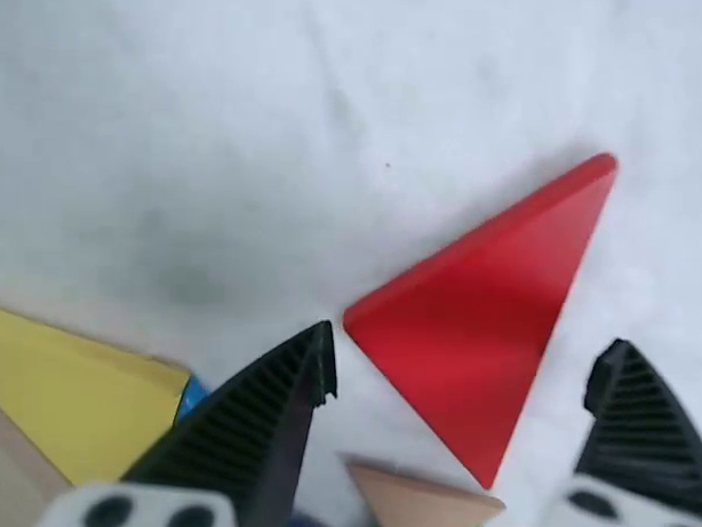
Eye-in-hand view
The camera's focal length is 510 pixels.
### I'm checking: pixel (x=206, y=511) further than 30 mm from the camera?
Yes

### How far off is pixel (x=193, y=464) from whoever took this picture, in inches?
Its depth is about 3.4 in.

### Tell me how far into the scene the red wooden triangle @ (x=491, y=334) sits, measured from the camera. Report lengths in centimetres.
About 11.9 cm from the camera.

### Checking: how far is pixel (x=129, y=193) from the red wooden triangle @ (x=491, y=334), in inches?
Looks like 3.5 in.

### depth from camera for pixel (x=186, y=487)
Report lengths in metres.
0.081 m or so.

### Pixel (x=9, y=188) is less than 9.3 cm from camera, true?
No

